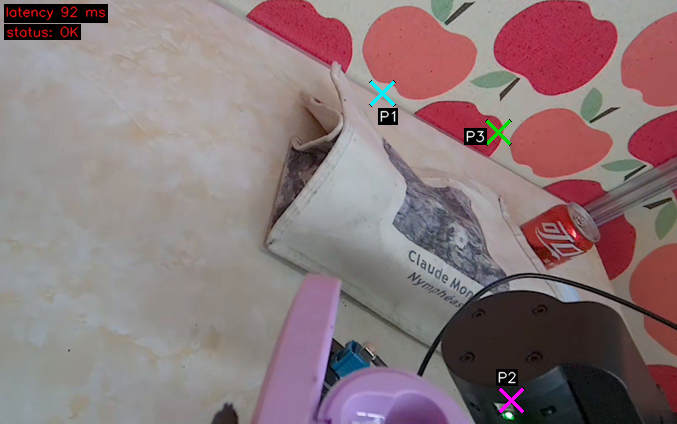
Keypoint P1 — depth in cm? 79.6 centimeters
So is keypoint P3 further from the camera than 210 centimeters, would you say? no
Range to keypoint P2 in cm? 18.0 centimeters
